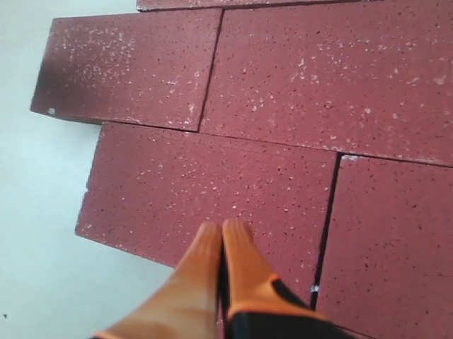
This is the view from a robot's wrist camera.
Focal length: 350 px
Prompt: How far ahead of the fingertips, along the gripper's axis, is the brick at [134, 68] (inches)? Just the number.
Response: 10.8

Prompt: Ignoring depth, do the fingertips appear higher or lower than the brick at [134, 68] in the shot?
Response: lower

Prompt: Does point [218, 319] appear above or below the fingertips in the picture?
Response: below

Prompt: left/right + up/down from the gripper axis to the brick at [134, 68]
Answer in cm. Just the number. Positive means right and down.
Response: [-9.1, -2.9]

